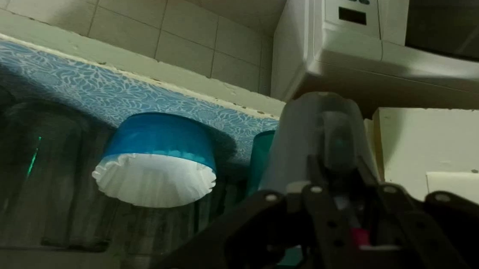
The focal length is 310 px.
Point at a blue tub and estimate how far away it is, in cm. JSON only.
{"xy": [160, 134], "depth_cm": 30.4}
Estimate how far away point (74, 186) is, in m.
0.314
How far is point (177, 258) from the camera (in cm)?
8.9
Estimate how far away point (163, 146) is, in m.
0.297
